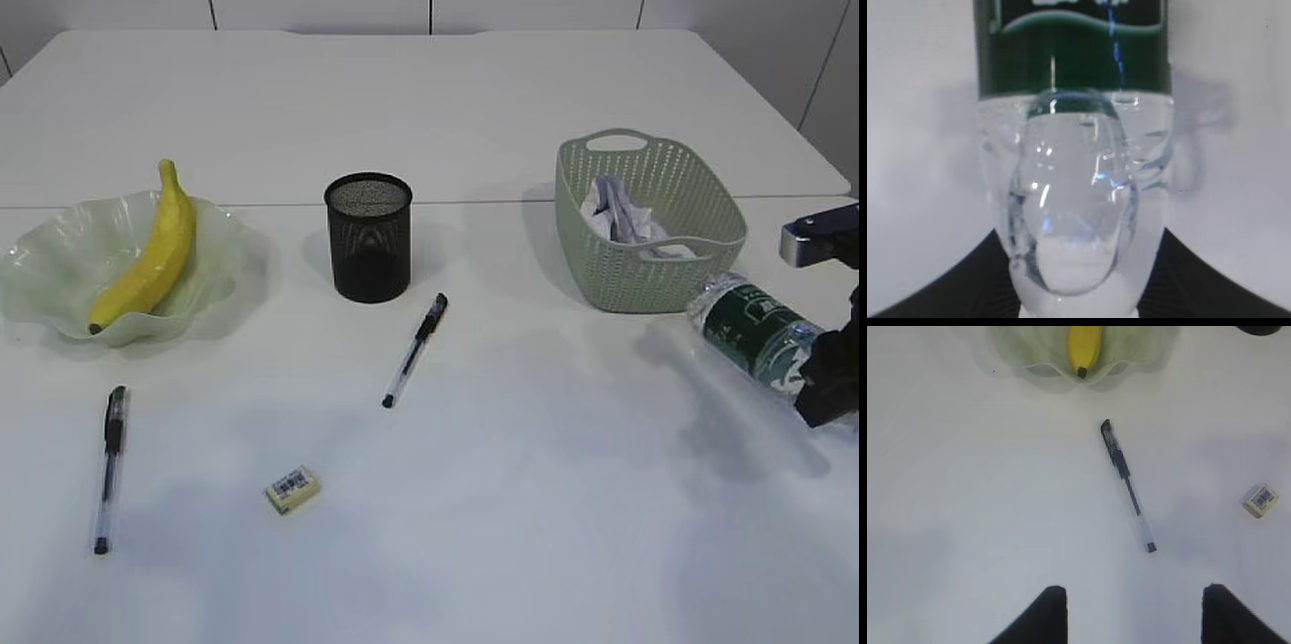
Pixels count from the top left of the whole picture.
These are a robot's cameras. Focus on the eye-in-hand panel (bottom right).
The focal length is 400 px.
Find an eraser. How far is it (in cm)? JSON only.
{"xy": [1260, 499], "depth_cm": 42.5}
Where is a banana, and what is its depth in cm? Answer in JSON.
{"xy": [1083, 345], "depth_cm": 41.3}
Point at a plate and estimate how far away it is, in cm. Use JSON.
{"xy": [1136, 359], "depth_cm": 46.5}
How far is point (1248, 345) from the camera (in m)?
0.495
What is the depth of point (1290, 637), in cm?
39.9
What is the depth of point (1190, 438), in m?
0.448
